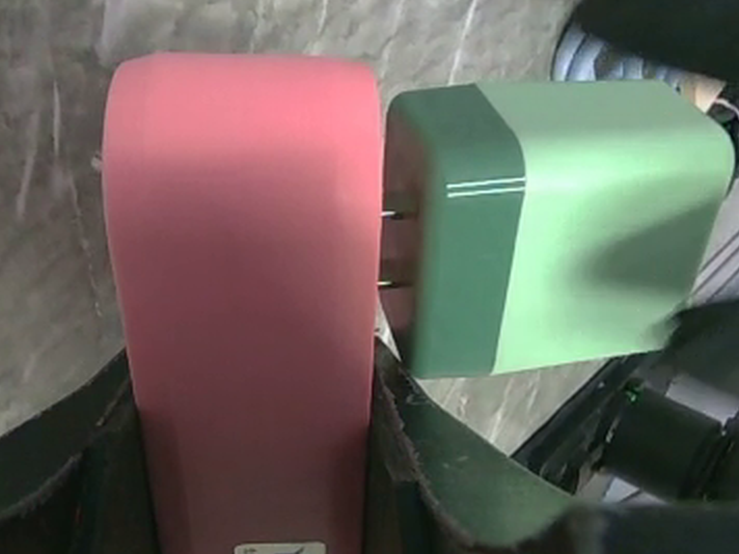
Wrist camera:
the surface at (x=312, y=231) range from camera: 9.0 cm
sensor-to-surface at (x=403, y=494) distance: 7.9 cm
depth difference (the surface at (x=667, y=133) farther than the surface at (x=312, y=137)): 2.7 cm
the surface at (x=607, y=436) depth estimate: 53.9 cm
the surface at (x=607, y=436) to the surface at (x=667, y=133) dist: 45.7 cm
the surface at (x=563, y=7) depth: 33.2 cm
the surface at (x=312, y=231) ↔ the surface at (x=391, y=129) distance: 3.5 cm
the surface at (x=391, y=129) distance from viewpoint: 11.9 cm
